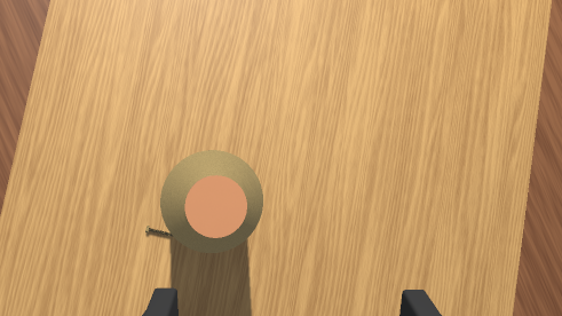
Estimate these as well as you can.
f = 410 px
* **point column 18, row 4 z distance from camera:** 298 millimetres
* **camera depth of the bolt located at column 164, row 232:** 310 millimetres
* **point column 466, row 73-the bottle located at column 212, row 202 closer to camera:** the bottle located at column 212, row 202
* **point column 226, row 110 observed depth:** 328 millimetres
